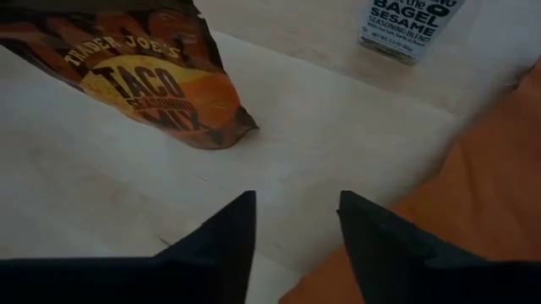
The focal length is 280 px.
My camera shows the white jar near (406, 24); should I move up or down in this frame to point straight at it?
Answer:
up
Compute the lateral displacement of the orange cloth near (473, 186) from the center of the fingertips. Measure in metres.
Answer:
right by 0.101
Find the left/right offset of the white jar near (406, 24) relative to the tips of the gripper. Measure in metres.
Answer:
right by 0.061
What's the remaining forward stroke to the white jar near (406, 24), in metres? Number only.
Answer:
0.066
